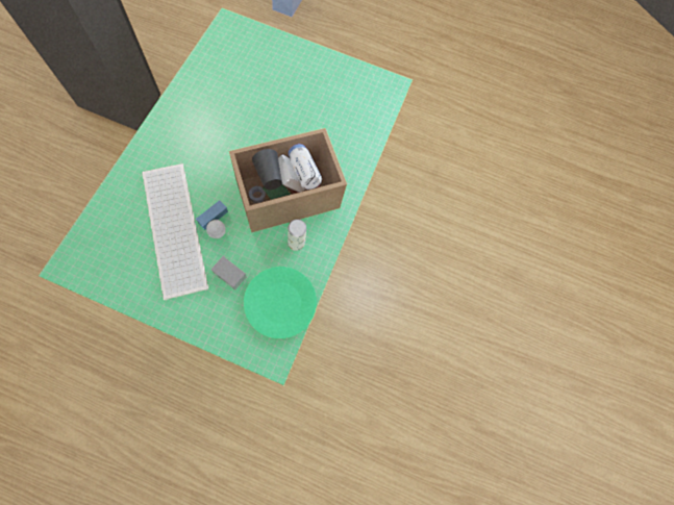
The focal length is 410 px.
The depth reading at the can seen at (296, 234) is 4 ft.
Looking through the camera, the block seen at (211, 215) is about 4 ft away.
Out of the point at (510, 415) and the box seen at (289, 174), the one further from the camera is the point at (510, 415).
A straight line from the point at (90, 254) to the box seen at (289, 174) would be 2 ft long.
